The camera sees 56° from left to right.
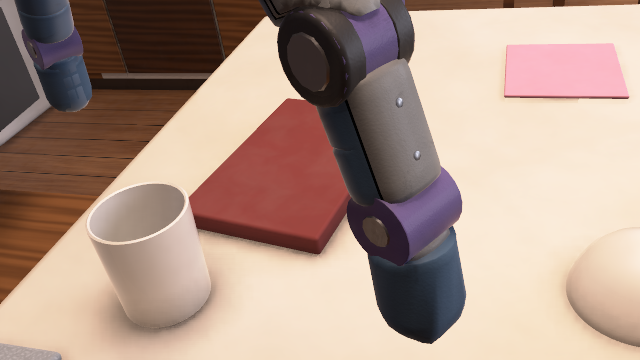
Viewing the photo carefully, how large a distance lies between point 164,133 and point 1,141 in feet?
6.716

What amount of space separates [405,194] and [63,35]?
20.6 centimetres

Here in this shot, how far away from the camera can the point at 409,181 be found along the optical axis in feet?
0.431

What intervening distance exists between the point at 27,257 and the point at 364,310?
88.4cm

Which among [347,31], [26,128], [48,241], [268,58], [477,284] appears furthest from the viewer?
[26,128]

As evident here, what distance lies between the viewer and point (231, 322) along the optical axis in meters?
0.563

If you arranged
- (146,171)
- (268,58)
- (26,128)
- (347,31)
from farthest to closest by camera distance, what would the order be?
(26,128) > (268,58) > (146,171) > (347,31)

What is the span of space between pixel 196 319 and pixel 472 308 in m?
0.255

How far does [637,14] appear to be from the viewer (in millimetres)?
1036

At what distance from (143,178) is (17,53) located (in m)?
0.638

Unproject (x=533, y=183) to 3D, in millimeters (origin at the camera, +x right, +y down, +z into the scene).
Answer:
(240, 4, 681)

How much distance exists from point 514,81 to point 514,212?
30.4 cm

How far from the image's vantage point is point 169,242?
20.50 inches

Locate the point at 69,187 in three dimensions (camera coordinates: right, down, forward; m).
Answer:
(-0.933, 0.028, 2.255)

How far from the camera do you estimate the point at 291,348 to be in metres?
0.529

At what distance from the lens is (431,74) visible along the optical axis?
94.3cm

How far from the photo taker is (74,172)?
7.686ft

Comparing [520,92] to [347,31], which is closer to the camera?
[347,31]

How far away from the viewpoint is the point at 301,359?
518 millimetres

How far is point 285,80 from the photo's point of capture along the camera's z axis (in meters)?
0.991

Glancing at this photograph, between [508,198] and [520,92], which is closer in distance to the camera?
[508,198]

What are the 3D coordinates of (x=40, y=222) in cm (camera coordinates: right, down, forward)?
(-59.3, 9.0, 128.4)

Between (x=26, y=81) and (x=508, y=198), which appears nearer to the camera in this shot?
(x=508, y=198)
